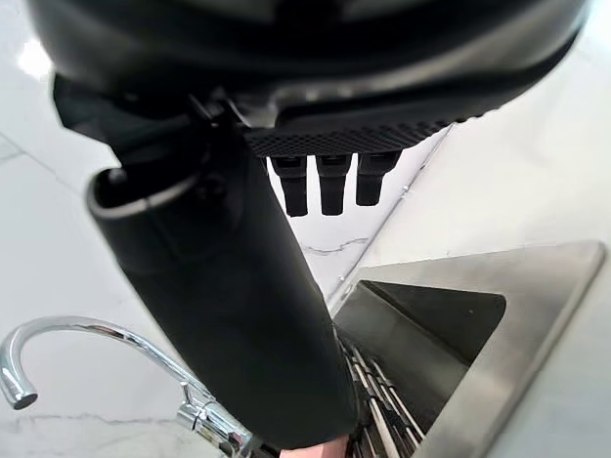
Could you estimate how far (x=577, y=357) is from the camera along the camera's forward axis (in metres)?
0.076

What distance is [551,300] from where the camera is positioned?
0.093 meters

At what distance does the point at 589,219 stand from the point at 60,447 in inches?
31.64

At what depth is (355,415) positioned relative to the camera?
3.60 inches

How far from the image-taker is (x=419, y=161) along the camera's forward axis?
568 mm

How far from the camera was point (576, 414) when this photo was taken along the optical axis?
0.223 feet

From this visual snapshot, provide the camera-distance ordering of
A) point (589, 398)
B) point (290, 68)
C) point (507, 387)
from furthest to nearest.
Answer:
point (507, 387) → point (589, 398) → point (290, 68)

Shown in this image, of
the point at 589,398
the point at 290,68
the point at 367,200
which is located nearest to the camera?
the point at 290,68

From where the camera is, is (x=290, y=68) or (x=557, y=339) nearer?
(x=290, y=68)

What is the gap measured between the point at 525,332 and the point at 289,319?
0.273ft

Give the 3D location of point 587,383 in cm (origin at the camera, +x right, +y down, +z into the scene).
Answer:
(7.0, 3.9, 7.0)

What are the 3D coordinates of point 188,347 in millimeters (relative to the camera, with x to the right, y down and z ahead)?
(-25, 25, 62)

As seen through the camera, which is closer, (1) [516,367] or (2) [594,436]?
(2) [594,436]

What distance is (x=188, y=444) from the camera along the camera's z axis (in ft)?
1.705

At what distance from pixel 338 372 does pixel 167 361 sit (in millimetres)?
483

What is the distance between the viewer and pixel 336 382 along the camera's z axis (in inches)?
3.12

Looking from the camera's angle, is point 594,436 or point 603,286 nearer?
point 594,436

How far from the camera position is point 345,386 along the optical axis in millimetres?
85

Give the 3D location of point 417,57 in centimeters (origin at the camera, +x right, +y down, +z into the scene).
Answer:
(1.7, -2.7, 4.6)

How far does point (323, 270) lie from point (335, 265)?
0.027 metres

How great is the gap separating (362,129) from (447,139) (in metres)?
0.555

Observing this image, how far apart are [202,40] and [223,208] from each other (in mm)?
25

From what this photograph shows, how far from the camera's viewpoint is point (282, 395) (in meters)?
0.072
